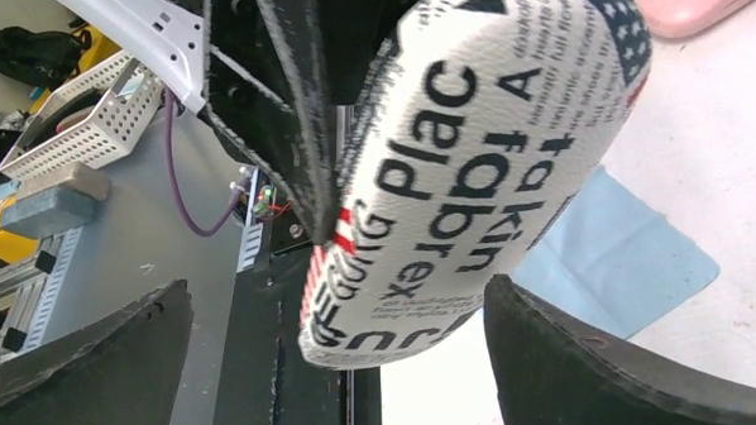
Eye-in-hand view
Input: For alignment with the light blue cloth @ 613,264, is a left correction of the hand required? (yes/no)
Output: no
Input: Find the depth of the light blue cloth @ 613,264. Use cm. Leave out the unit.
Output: 35.9
